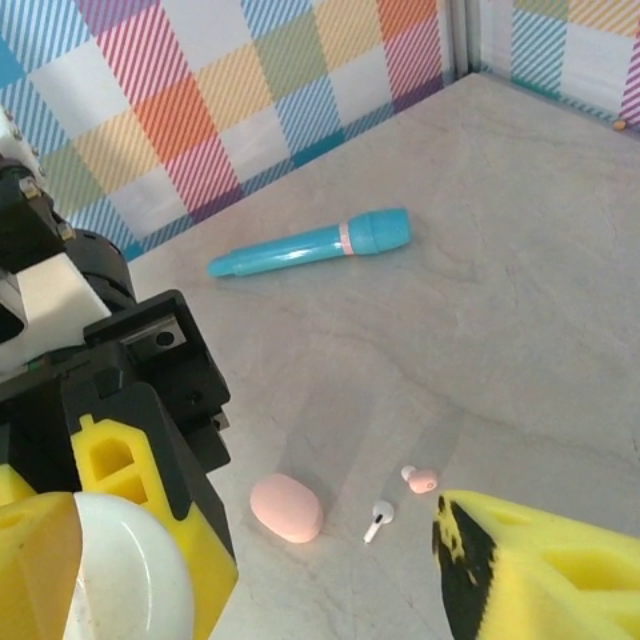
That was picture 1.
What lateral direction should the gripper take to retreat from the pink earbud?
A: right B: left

B

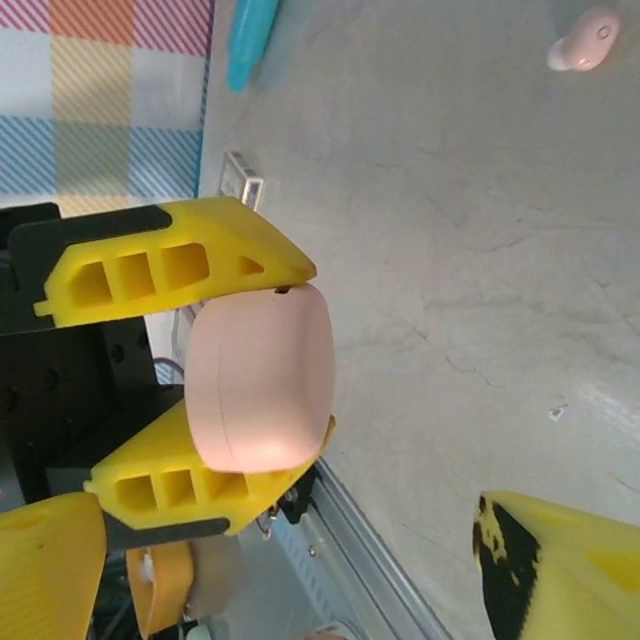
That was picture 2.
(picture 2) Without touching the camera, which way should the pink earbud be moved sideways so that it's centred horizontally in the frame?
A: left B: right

A

